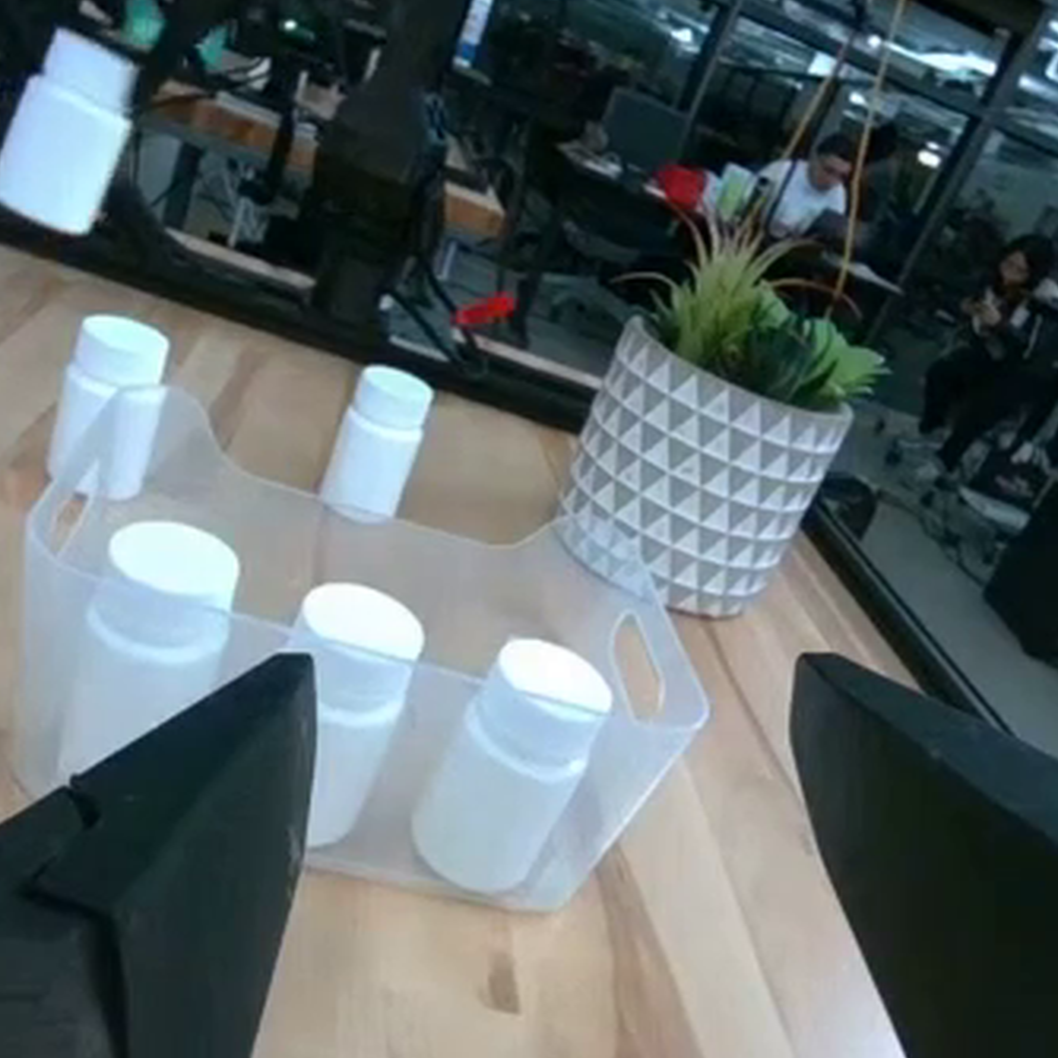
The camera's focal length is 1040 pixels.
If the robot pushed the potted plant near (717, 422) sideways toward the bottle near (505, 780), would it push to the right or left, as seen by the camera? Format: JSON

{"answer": "left"}

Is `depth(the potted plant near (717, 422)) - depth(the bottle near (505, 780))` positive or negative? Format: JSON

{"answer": "positive"}

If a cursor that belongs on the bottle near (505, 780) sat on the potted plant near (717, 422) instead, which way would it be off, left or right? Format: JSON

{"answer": "right"}

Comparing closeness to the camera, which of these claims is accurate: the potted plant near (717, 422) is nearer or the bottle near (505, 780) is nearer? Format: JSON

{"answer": "the bottle is nearer"}

